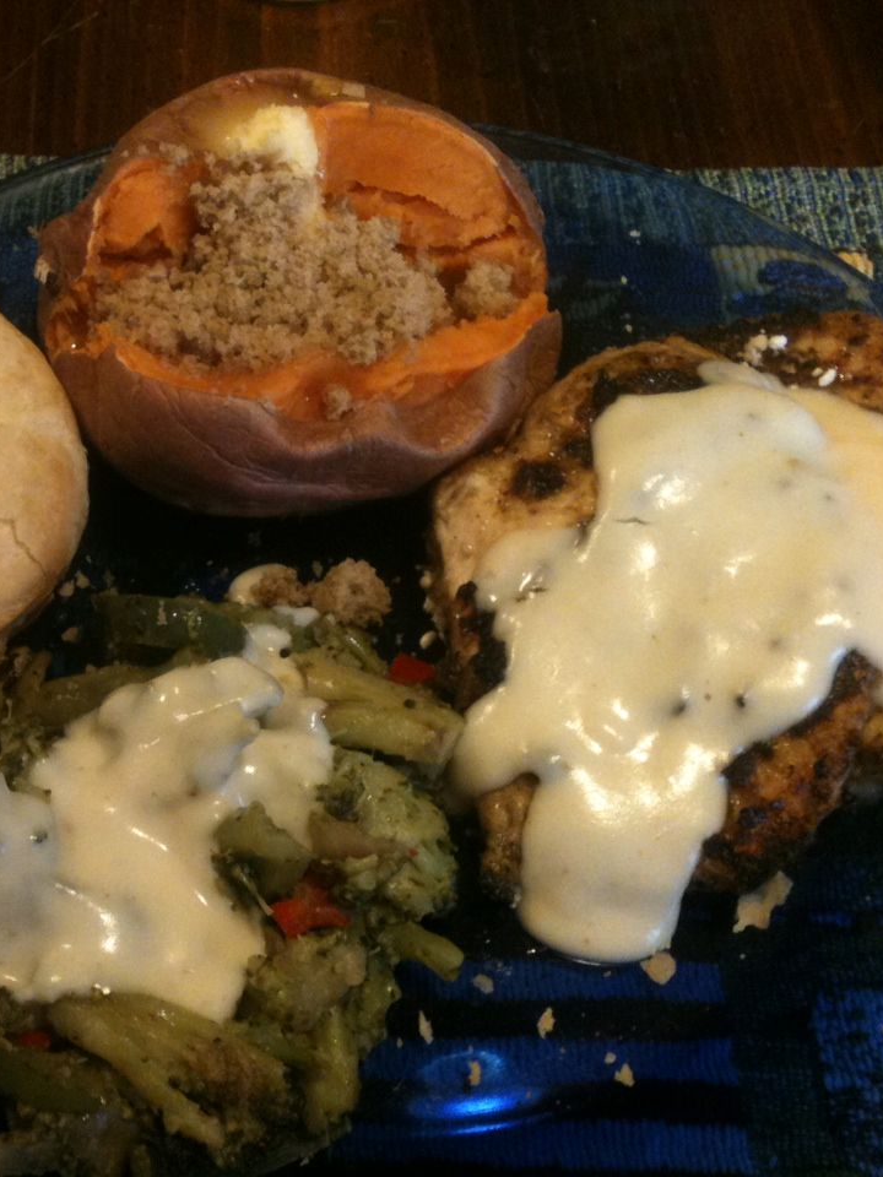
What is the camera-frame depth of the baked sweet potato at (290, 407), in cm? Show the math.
Edges: (39, 318), (561, 318)
Real size parallel to the image plane ≈ 9.8 cm
Size in pixels = 561 - 39 = 522 px
Focal length ≈ 1590 px
Depth = focal length * real size / size in pixels = 1590 * 9.8 / 522 = 29.9 cm
